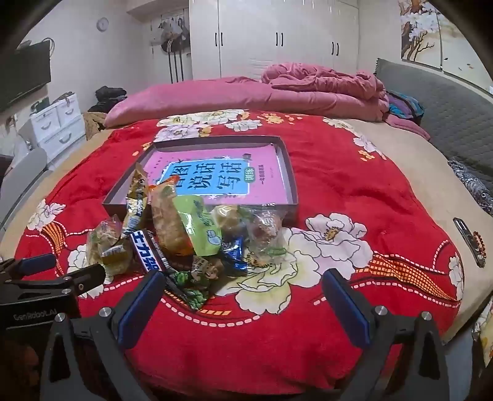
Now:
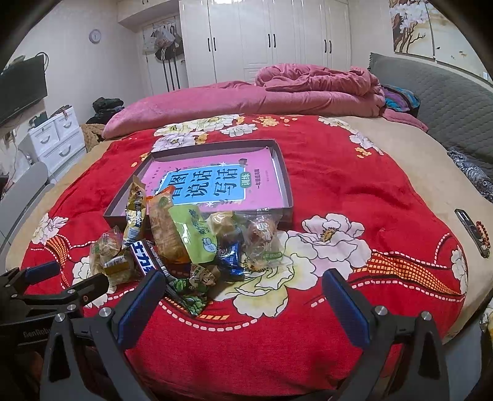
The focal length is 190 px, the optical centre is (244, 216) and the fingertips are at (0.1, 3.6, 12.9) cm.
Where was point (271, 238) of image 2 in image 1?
[276, 233]
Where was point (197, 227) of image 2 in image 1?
[201, 219]
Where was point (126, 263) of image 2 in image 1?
[124, 253]
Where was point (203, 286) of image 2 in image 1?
[206, 280]
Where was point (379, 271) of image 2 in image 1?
[380, 273]
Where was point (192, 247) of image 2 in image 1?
[196, 239]
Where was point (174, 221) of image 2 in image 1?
[178, 211]
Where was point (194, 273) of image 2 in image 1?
[197, 266]
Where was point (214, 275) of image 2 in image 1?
[217, 268]
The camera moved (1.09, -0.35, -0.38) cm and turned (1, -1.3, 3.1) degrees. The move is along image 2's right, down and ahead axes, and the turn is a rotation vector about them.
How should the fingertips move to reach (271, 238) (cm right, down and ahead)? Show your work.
In image 1: (276, 233)
Lens distortion: too large to triangulate
Estimated depth ≈ 20.3 cm
Right of the camera = (x − centre x) × depth ÷ focal length = (271 − 244) × 20.3 ÷ 190 = 2.9 cm
Down from the camera = (y − centre y) × depth ÷ focal length = (238 − 216) × 20.3 ÷ 190 = 2.4 cm
Offset = (right, down, depth) − fingertips = (2.9, 2.4, 20.3) − (0.1, 3.6, 12.9) = (2.8, -1.2, 7.4) cm
If I closed now, would that point be between the fingertips? no
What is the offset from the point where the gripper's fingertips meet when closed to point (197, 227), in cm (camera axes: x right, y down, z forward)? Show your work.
In image 1: (201, 219)
Lens distortion: small
Without the rotation = (201, 219) rotated by (-1, 1.3, -3.1) degrees = (206, 224)
Shift in x = 206 − 197 = 9 px, too small to triangulate
Estimated depth ≈ 19.5 cm
Right of the camera ≈ -5.0 cm
Down from the camera ≈ 1.2 cm
Offset = (right, down, depth) − fingertips = (-5.0, 1.2, 19.5) − (0.1, 3.6, 12.9) = (-5.1, -2.4, 6.6) cm
If I closed now, would that point be between the fingertips? no
